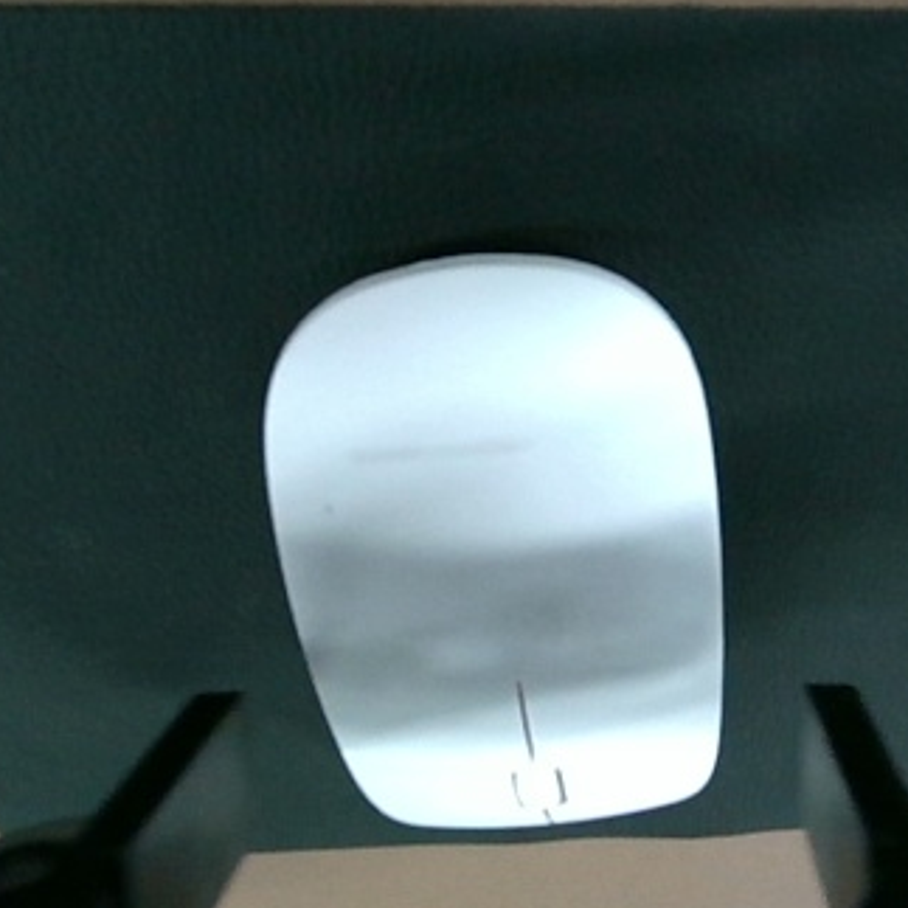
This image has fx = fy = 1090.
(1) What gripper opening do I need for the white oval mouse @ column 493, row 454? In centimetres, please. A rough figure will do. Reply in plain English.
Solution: Roughly 6 cm.
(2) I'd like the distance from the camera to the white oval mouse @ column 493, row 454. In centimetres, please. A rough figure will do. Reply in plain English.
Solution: Somewhere near 14 cm.
